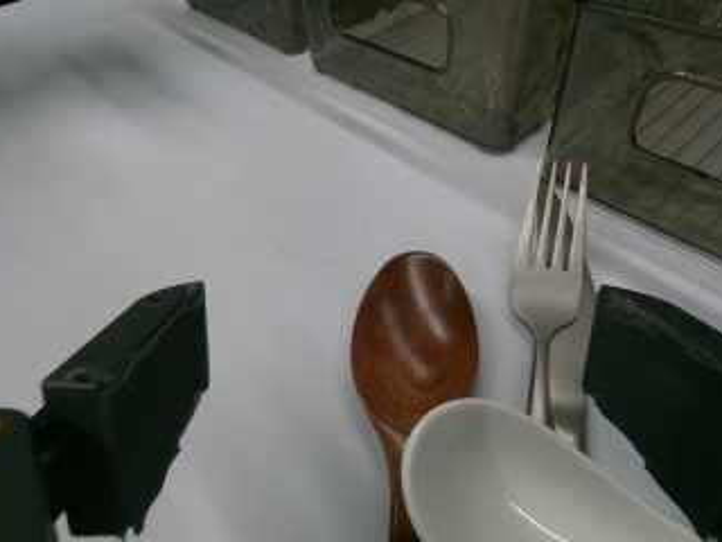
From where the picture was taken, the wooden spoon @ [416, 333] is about 158 mm away.
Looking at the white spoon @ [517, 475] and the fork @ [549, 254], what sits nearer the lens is the white spoon.
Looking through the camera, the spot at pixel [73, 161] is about 268 mm away.
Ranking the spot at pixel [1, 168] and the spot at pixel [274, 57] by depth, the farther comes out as the spot at pixel [274, 57].
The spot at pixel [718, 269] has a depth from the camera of 183 mm.
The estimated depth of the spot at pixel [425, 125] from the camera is 259 mm.
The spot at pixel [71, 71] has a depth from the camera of 347 mm.
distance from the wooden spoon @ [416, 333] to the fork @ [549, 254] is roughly 67 mm
